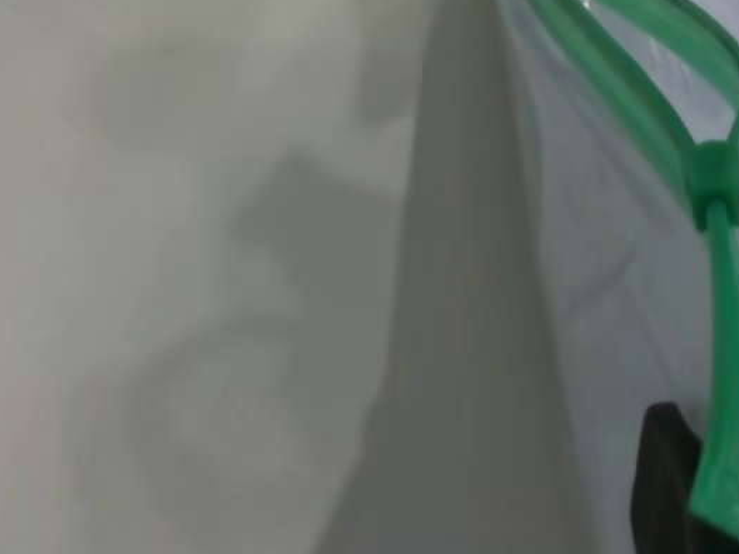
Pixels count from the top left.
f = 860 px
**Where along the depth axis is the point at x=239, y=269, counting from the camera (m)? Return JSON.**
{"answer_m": 0.232}

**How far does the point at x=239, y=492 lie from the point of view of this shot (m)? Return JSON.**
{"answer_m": 0.208}

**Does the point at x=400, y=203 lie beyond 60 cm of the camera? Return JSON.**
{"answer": false}

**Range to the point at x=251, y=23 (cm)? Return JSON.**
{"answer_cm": 26.5}

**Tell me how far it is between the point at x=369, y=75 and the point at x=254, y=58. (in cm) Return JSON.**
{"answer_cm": 3.6}

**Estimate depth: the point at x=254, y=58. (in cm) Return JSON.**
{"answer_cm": 26.0}

